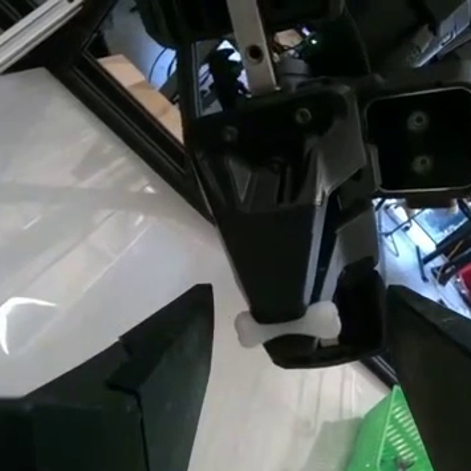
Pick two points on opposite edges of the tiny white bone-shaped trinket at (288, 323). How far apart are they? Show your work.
Actual span: about 2.5 cm
Edge pixels: (236, 330), (338, 318)
Apparent span = sqrt((338 - 236)^2 + (330 - 318)^2) = 103 px
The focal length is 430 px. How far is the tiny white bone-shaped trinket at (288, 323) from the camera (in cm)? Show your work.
Depth = focal length * actual span / apparent span = 430 * 2.5 / 103 = 10.4 cm
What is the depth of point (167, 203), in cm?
51.9
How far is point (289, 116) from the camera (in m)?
0.139
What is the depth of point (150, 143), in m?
0.543
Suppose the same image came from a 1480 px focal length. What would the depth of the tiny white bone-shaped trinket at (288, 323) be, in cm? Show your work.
Depth = focal length * actual span / apparent span = 1480 * 2.5 / 103 = 35.9 cm
